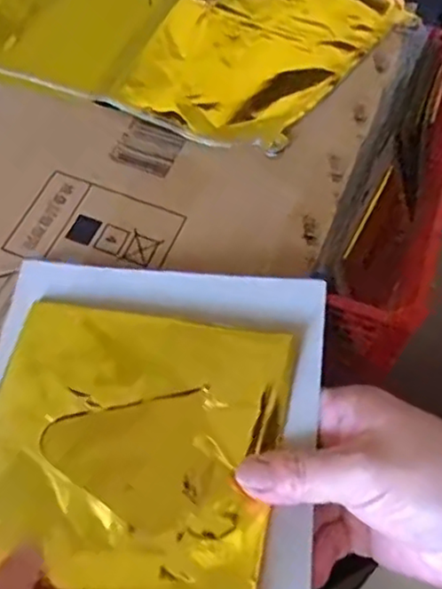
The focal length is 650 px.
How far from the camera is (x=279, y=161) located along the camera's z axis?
409 mm

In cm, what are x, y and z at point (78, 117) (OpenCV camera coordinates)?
(-9.5, -11.8, 42.2)

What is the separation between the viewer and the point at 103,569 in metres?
0.26

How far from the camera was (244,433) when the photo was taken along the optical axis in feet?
0.98

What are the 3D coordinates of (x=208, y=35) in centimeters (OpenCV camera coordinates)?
(-0.9, -18.7, 46.3)

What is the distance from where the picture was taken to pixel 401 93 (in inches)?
17.48

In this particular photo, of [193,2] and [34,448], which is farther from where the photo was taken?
[193,2]

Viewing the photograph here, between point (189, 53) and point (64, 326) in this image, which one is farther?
point (189, 53)

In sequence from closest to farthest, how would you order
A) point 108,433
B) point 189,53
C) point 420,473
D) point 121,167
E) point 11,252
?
point 420,473, point 108,433, point 11,252, point 121,167, point 189,53

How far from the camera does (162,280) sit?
33.6 cm

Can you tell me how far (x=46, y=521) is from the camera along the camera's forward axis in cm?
27.1

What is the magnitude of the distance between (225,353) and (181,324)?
0.088 feet

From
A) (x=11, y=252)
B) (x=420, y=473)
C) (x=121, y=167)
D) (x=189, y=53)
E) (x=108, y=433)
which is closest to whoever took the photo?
(x=420, y=473)

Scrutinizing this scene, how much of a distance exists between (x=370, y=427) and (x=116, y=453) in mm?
113

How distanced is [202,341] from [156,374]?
28 millimetres

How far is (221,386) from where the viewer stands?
1.010ft

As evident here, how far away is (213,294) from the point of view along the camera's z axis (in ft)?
1.08

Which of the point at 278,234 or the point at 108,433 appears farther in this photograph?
the point at 278,234

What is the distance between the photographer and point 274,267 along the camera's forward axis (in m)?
0.37

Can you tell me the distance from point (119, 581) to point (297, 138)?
0.28m

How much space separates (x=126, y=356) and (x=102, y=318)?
26 mm

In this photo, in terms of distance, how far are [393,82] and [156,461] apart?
301 mm

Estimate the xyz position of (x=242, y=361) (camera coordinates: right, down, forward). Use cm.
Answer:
(1.0, 3.2, 31.2)
